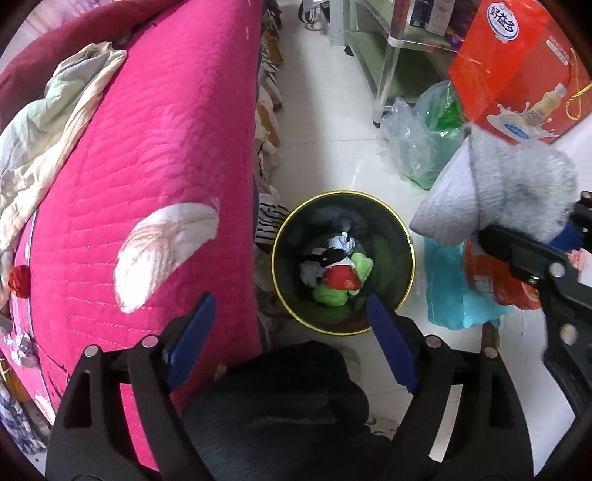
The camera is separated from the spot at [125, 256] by 14.6 centimetres.
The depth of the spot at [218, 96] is 22.1 centimetres.
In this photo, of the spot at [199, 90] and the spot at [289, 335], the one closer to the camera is the spot at [199, 90].
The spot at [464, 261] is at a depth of 39.9 centimetres.
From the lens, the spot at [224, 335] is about 22.9 centimetres away.
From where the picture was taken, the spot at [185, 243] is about 17.1 centimetres away.
